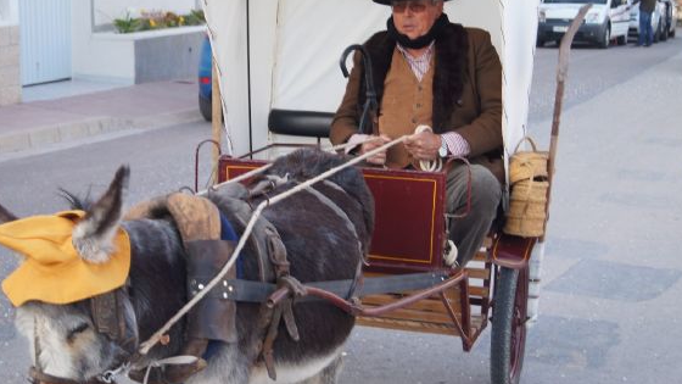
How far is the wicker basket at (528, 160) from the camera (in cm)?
537.9
